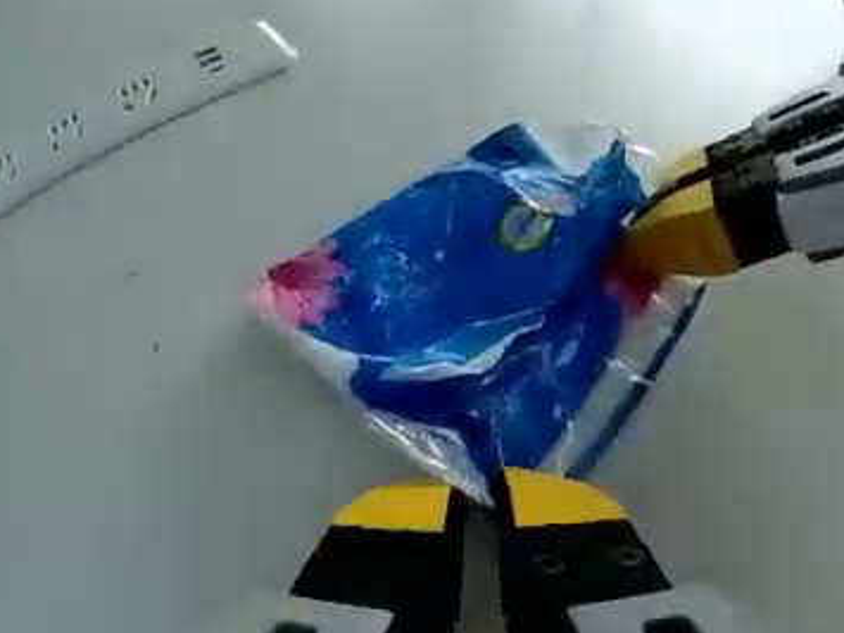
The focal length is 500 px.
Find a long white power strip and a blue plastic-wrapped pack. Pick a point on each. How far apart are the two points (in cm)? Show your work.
Long white power strip: pixel (246, 53), depth ≈ 22.3 cm
Blue plastic-wrapped pack: pixel (469, 310), depth ≈ 13.7 cm
Offset across the image ≈ 16.6 cm
Depth offset = 22.3 − 13.7 = 8.6 cm
Total distance = √(offset across the image² + depth offset²) = √(16.6² + 8.6²) = 18.7 cm
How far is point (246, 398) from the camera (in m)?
0.131
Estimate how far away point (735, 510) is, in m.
0.135
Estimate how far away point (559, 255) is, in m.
0.151
